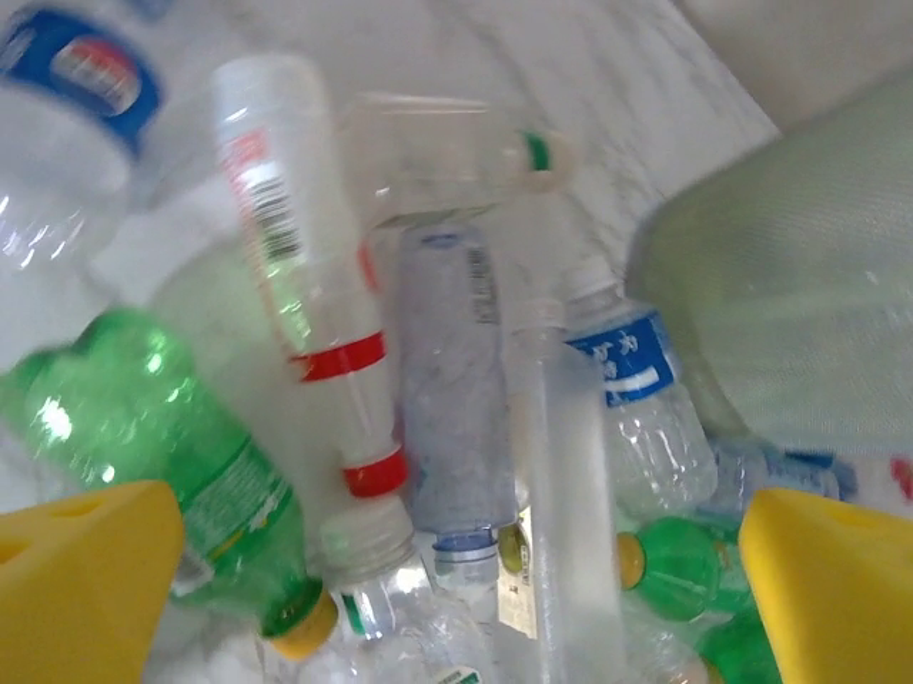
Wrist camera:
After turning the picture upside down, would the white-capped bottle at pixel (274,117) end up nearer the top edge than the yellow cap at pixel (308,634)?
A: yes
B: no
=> B
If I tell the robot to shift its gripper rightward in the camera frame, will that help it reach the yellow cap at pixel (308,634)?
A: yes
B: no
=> B
